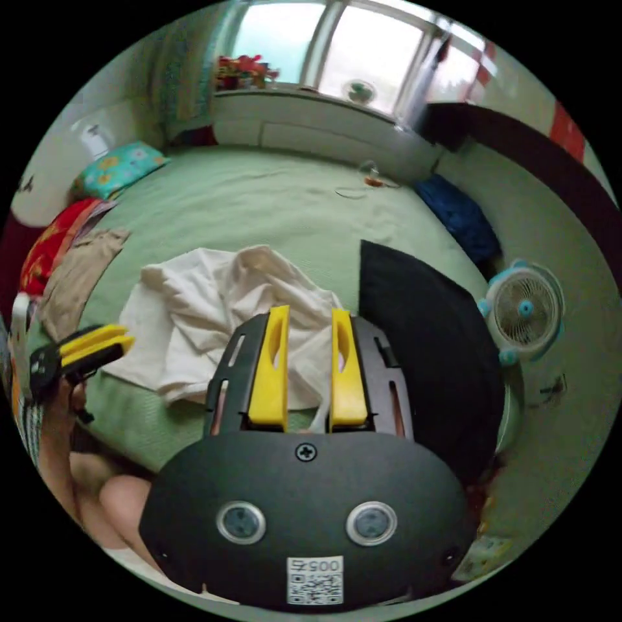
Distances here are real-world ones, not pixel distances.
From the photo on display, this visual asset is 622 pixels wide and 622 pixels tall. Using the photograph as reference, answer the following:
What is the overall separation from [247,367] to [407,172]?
5.679ft

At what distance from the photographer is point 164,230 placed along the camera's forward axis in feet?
1.219

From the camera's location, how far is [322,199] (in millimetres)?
610

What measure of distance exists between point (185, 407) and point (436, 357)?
364 millimetres

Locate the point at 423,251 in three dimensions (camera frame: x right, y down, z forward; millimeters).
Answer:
(405, -235, 572)

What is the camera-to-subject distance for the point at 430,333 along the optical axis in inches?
8.41

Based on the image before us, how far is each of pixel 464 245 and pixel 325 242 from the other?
82.6cm

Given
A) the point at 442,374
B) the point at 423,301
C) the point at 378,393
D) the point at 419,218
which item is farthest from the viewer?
the point at 419,218

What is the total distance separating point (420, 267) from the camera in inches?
11.45

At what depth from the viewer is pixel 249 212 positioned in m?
0.469

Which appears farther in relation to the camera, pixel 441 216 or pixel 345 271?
pixel 441 216

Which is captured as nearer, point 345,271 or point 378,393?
point 378,393

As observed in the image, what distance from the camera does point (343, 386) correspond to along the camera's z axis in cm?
7.1

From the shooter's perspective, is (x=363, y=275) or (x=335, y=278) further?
(x=335, y=278)

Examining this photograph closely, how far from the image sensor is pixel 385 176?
3.478 feet

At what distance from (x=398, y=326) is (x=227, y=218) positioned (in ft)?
1.650

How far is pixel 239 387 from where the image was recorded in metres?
0.069

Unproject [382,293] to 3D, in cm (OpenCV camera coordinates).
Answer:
(9.8, -3.1, 24.3)

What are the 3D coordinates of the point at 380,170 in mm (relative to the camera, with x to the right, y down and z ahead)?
(525, -1118, 1092)

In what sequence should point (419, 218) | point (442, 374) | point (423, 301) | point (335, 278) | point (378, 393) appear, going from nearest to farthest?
point (378, 393), point (442, 374), point (423, 301), point (335, 278), point (419, 218)

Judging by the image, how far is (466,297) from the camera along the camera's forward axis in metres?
0.304

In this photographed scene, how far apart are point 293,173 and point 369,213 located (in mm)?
446

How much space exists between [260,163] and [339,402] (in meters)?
1.123
